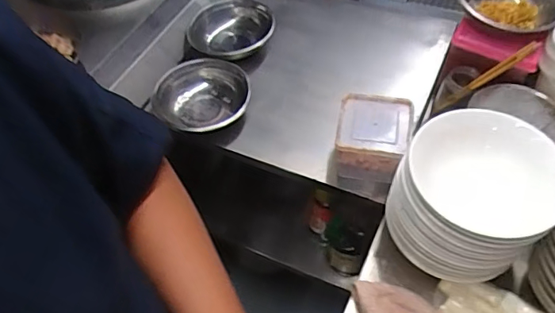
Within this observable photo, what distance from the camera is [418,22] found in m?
1.042

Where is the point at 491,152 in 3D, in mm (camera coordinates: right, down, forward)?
(298, -5, 676)

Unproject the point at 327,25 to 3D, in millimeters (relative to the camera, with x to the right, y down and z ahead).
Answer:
(110, -286, 1064)

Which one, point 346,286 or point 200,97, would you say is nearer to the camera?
point 200,97

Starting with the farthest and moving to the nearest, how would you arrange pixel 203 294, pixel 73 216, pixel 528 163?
1. pixel 528 163
2. pixel 203 294
3. pixel 73 216

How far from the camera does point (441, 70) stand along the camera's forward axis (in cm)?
88.5

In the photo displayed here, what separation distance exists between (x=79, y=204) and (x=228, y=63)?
2.241 feet

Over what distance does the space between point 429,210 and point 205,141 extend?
440mm

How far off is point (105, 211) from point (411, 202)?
423mm

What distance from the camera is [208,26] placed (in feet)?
3.297

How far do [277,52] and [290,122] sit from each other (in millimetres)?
208

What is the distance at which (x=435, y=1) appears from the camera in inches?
88.77

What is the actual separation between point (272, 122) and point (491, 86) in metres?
0.381

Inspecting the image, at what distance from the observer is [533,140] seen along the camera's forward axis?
2.146ft

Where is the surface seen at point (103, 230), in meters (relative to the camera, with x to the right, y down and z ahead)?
(-0.103, 0.044, 0.286)

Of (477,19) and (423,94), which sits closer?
(477,19)

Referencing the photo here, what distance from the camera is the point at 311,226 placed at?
3.904 ft

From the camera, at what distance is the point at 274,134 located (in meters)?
0.857

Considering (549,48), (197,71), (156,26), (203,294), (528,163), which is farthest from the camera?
(156,26)

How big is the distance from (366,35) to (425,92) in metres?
0.188

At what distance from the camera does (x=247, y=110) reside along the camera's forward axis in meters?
0.893

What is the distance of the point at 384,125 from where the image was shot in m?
0.766

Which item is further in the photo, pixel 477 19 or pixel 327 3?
pixel 327 3
